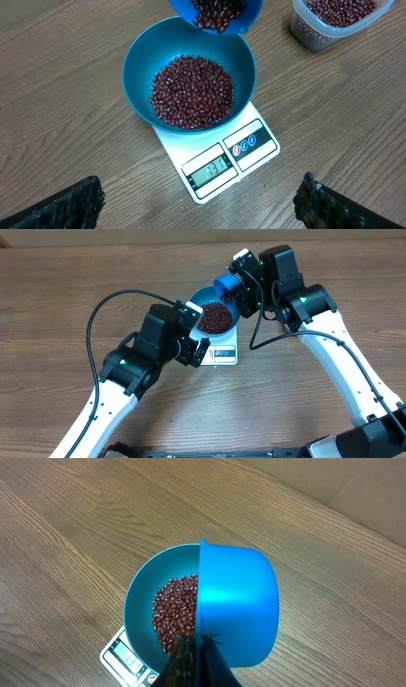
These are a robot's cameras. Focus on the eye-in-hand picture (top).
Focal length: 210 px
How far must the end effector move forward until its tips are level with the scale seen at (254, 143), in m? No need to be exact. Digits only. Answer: 0.19
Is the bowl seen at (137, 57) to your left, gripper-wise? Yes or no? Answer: yes
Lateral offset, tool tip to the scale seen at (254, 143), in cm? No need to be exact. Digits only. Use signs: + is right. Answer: 8
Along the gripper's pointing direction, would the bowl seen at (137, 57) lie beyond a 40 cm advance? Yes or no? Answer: no
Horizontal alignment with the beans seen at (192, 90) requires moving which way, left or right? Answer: left
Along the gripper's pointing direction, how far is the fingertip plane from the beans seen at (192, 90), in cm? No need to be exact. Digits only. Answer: 22
